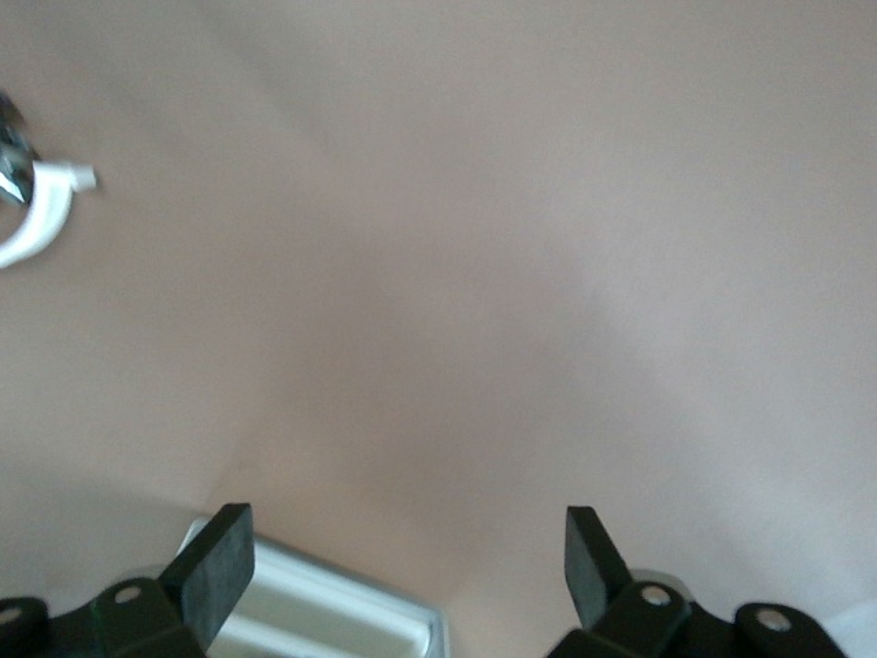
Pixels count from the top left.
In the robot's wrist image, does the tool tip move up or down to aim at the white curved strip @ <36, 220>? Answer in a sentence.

Camera frame says up.

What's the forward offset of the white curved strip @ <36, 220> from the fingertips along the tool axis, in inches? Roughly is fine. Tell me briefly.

Estimated 8 in.

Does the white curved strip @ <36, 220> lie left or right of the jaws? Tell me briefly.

Left.

